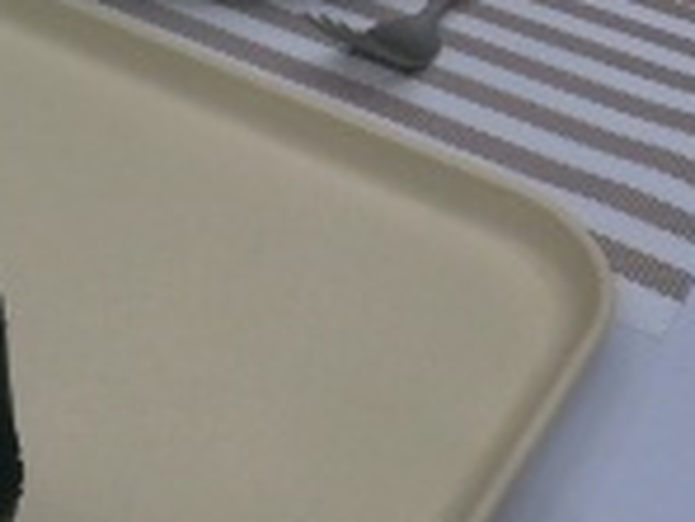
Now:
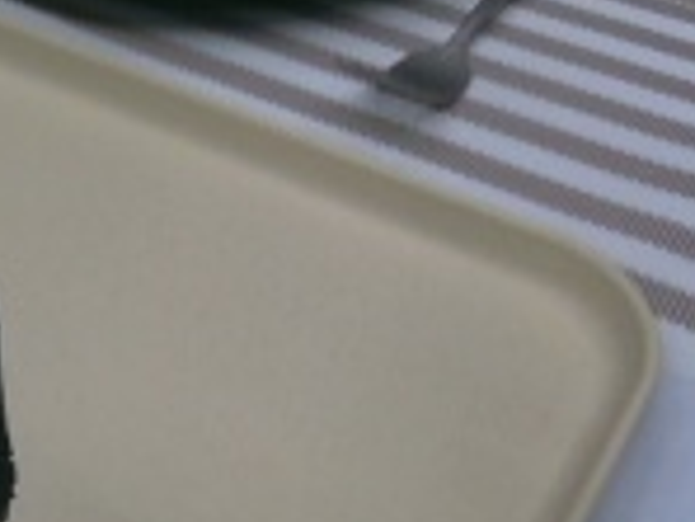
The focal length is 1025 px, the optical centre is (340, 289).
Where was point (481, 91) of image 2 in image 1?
[449, 61]
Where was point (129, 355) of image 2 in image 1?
[84, 283]
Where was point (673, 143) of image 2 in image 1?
[635, 118]
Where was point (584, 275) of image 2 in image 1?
[542, 227]
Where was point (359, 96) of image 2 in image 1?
[329, 59]
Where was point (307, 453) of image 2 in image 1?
[259, 382]
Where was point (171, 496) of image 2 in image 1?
[120, 416]
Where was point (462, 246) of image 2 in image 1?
[423, 198]
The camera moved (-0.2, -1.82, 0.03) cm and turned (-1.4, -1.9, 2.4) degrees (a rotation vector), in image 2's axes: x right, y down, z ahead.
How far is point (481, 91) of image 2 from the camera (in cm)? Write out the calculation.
Match in image 1: (449, 61)
Lens distortion: small
With the camera's turn undone = (449, 61) rotated by (1.4, 1.9, -2.4) degrees = (474, 28)
Shift in y = 28 − 91 = -63 px
Pixels from centre = 28 − 289 = -261 px
Depth = (focal length × move down − pixels from centre × move ahead) ÷ shift = (1025 × (-1.82) − (-261) × 0.03) ÷ (-63) = (-1865.5 − (-7.83)) ÷ (-63) = -1857.67 ÷ (-63) = 29.5 cm
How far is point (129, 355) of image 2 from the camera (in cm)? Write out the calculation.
Match in image 1: (84, 283)
Lens distortion: small
With the camera's turn undone = (84, 283) rotated by (1.4, 1.9, -2.4) degrees = (119, 268)
Shift in y = 268 − 355 = -87 px
Pixels from centre = 268 − 289 = -21 px
Depth = (focal length × move down − pixels from centre × move ahead) ÷ shift = (1025 × (-1.82) − (-21) × 0.03) ÷ (-87) = (-1865.5 − (-0.63)) ÷ (-87) = -1864.87 ÷ (-87) = 21.4 cm
